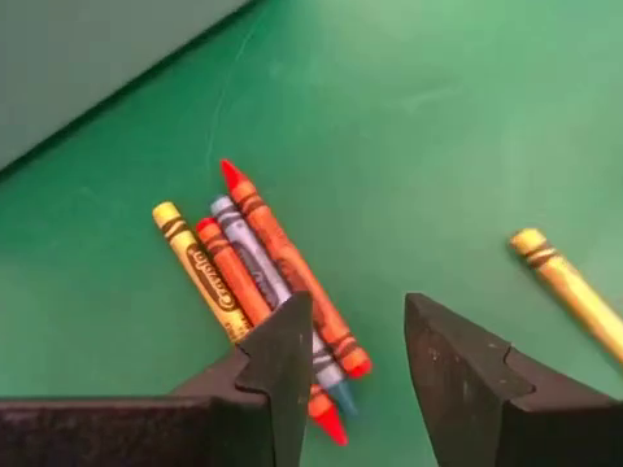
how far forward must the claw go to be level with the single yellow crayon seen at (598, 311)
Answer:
24 mm more.
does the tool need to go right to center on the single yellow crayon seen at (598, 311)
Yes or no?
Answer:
yes
